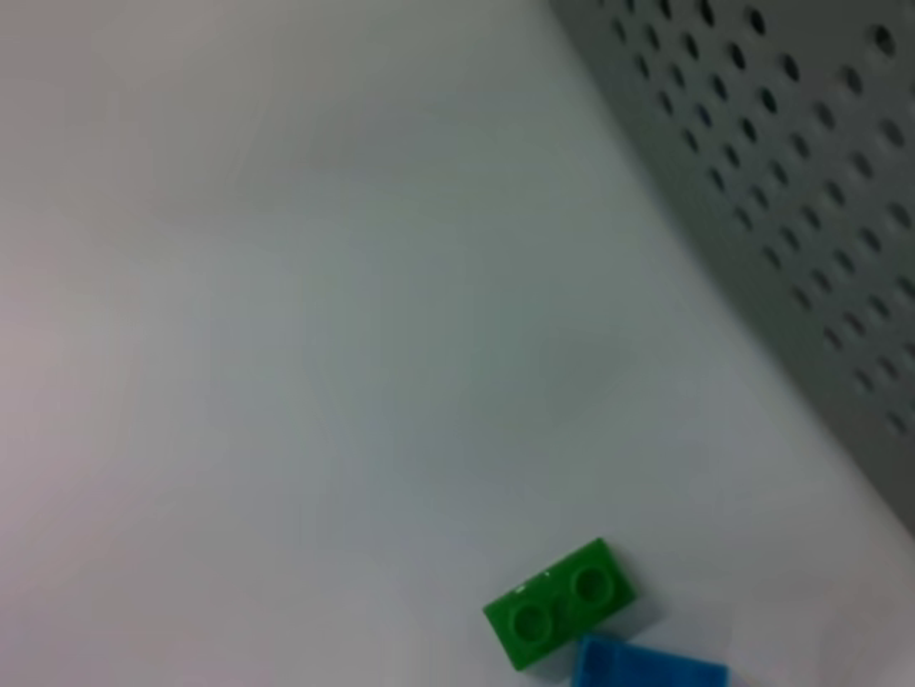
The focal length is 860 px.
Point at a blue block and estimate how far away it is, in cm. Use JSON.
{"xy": [644, 667], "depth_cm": 19.5}
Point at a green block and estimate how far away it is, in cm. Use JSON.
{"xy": [556, 601], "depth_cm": 19.9}
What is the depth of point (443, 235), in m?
0.23
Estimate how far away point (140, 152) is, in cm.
23.1
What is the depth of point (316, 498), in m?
0.21
